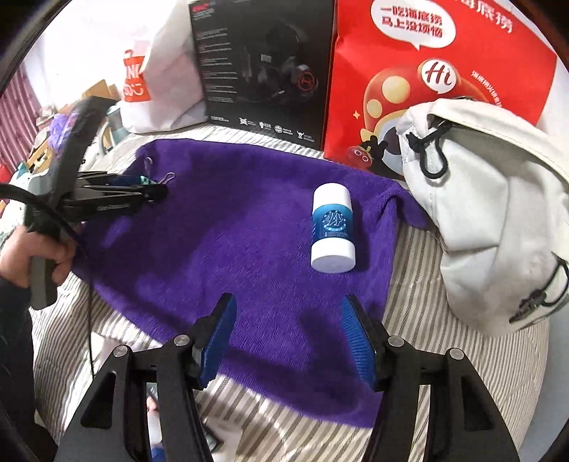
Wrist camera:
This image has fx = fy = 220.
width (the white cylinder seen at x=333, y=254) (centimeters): 3.3
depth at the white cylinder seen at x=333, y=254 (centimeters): 15.8
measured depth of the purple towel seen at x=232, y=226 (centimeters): 21.2
